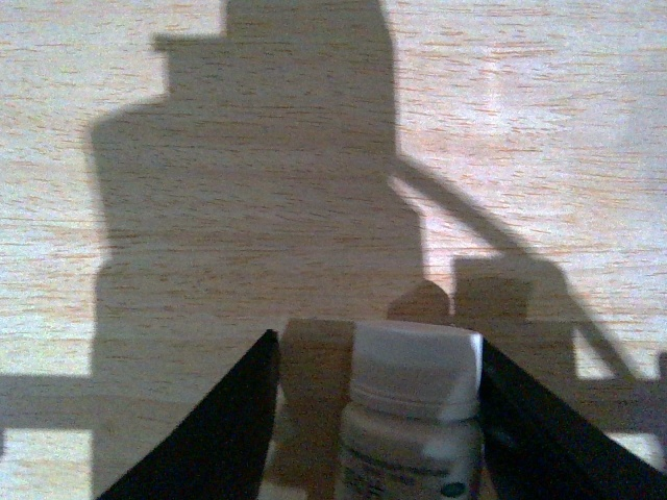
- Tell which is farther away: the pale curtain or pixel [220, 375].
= Can't see any pale curtain
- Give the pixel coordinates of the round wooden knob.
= No round wooden knob in this image
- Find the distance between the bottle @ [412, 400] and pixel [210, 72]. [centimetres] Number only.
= 9.5
